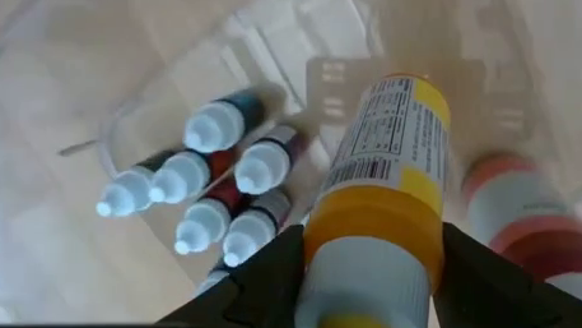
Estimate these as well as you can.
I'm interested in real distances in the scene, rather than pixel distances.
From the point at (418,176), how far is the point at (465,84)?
4.2 in

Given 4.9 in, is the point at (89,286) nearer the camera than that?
no

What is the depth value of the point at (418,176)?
3.8 in

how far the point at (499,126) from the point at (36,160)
10.4 in

